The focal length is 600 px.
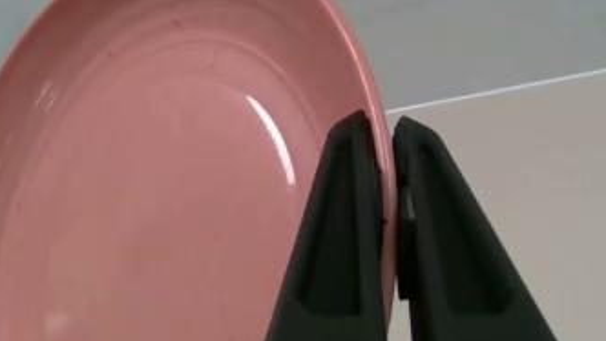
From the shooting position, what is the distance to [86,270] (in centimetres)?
17.3

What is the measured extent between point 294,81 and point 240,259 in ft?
0.149

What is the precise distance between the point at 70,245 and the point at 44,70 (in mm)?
54

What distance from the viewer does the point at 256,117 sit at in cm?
15.3

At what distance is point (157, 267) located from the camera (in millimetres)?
161

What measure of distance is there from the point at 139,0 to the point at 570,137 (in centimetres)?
52.8

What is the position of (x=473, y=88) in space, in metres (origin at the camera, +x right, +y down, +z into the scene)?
(0.218, -0.105, 0.753)

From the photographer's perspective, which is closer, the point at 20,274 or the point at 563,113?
the point at 20,274

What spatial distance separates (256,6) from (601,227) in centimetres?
42.4

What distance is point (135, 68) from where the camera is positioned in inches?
6.98

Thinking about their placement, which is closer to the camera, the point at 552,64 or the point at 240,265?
the point at 240,265

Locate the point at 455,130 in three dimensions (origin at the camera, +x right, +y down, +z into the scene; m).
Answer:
(0.180, -0.047, 0.697)

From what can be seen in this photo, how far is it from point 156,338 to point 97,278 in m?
0.027

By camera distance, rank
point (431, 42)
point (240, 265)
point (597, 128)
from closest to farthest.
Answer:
point (240, 265) → point (597, 128) → point (431, 42)

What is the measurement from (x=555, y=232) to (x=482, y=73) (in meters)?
0.299

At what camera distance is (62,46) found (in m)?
0.183

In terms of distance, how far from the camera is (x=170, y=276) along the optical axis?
0.158 metres

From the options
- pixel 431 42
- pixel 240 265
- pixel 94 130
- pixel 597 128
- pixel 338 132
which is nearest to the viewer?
pixel 338 132

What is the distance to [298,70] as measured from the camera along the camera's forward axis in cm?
14.4

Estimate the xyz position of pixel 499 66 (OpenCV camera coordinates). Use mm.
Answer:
(243, -129, 724)

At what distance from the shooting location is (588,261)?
1.492 ft

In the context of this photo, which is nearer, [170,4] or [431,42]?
[170,4]

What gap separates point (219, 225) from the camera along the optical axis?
0.501 feet
